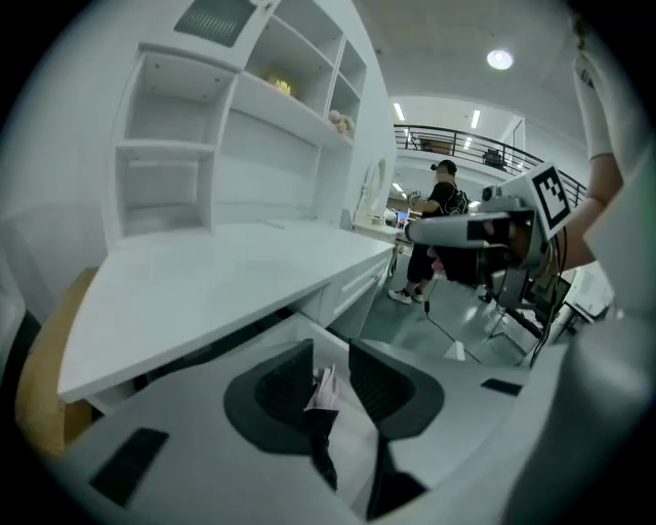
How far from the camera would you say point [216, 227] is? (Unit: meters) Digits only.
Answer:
0.495
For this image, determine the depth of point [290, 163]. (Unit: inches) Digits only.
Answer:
29.7
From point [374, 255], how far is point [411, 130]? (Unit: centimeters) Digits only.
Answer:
473.9
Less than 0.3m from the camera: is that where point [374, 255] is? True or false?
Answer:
False.
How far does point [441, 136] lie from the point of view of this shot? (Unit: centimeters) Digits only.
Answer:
269.0
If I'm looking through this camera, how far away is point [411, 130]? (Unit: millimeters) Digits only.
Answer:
3020
